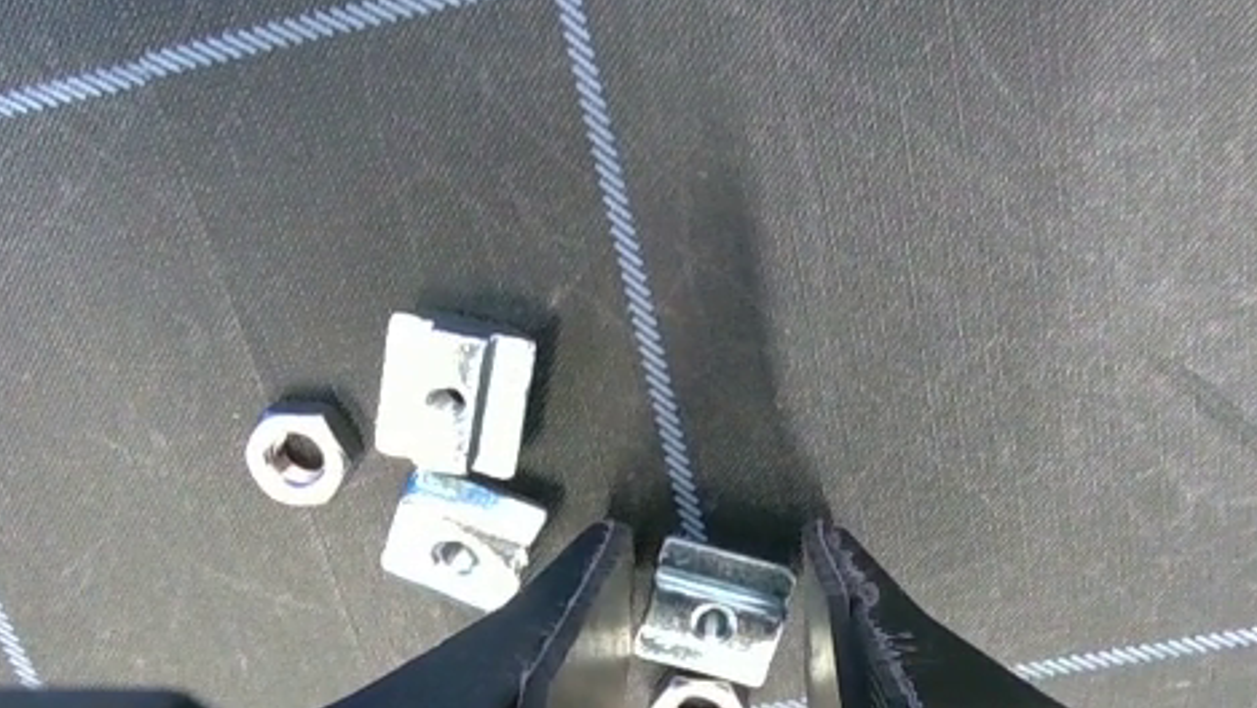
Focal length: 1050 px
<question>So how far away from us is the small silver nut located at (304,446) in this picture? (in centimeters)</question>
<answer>approximately 14.8 cm</answer>
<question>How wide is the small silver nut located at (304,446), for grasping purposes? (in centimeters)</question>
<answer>approximately 1.5 cm</answer>
